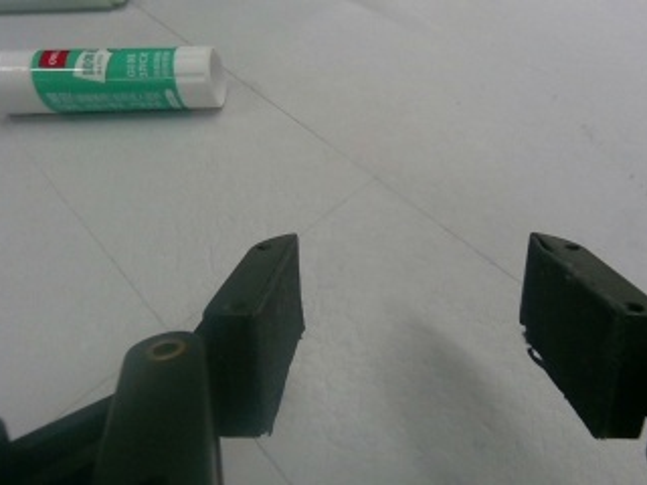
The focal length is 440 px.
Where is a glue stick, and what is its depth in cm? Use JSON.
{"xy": [75, 79], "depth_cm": 17.5}
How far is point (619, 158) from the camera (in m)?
0.18
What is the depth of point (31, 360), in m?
0.13
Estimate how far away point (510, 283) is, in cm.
14.8
